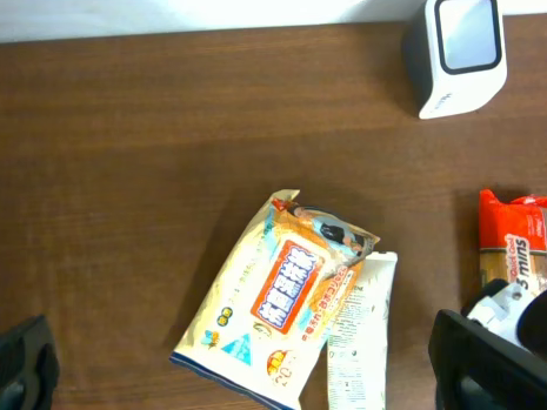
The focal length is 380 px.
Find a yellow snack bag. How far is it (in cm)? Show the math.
Pixel: (252, 341)
Edges: (221, 269), (332, 322)
Size in the image = √((332 − 221)² + (322 − 269)²) = 123 px
True size ≈ 11.8 cm
Distance from the camera = focal length × true size ÷ size in the image = 380 × 11.8 ÷ 123 = 36.5 cm
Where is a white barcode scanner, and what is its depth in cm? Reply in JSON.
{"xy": [453, 39], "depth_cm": 41.1}
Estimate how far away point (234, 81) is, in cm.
46.8
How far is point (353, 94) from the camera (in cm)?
47.3
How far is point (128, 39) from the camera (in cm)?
47.4
